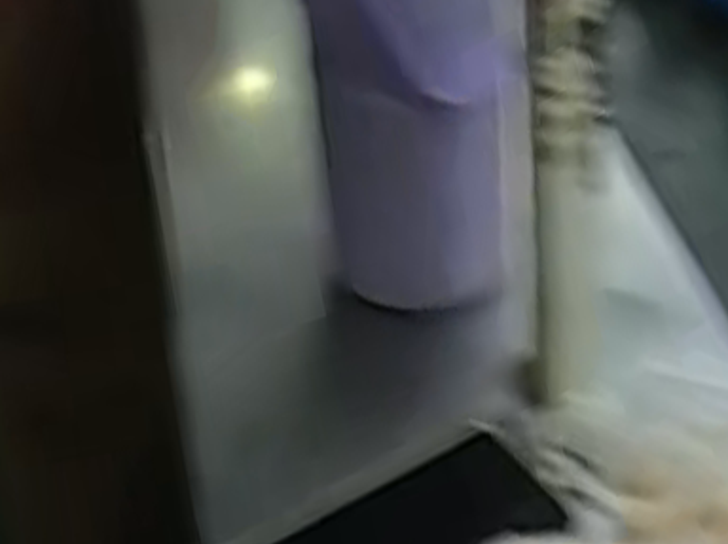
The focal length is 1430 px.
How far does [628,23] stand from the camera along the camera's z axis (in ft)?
3.077

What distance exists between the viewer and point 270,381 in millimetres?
697

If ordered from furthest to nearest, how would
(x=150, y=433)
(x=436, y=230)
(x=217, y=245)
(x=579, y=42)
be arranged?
(x=150, y=433), (x=217, y=245), (x=436, y=230), (x=579, y=42)

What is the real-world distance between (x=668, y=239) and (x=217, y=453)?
24.4 cm

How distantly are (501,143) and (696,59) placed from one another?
0.427m

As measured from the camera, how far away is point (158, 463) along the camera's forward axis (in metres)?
1.228

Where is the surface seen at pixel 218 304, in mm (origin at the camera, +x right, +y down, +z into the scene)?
(-75, 17, 750)

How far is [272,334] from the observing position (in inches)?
28.28

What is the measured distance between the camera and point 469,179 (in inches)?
24.36

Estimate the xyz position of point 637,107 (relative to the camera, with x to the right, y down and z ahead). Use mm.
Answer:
(192, -115, 993)

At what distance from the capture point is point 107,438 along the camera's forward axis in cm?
120.3

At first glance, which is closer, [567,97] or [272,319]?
[567,97]

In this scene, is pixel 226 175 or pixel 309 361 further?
pixel 226 175

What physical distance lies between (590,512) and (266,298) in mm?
229

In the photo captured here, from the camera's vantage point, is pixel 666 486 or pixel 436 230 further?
pixel 436 230

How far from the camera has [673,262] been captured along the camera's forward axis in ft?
2.331

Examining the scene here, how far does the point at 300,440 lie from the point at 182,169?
21.1 cm

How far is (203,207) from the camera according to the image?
2.683 ft

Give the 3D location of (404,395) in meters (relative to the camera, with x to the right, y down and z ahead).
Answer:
(0.019, 0.058, 0.671)

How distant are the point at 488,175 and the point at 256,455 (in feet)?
0.603

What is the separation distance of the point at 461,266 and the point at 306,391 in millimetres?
97

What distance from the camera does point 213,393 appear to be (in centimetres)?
71.9

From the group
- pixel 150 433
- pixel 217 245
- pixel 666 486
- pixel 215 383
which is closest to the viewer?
pixel 666 486
